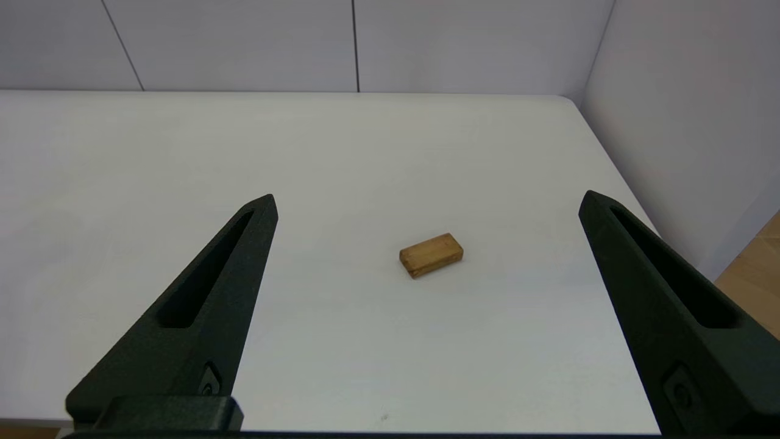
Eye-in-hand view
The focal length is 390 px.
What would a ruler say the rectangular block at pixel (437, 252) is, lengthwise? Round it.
6 centimeters
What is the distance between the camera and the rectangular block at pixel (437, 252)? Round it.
40 centimeters
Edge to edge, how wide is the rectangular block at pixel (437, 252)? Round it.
3 centimeters
